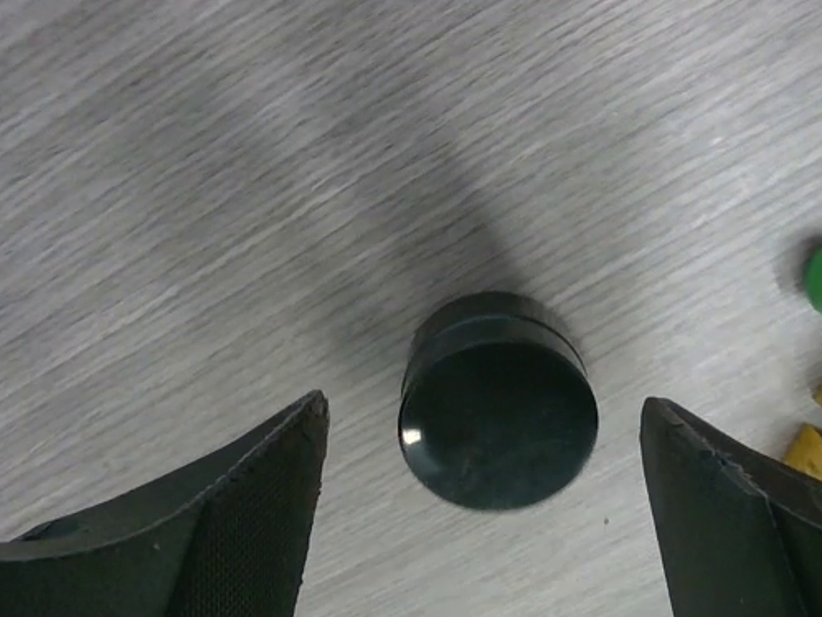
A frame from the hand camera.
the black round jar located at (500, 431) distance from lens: 14.3 centimeters.
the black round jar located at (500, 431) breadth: 4.2 centimeters.
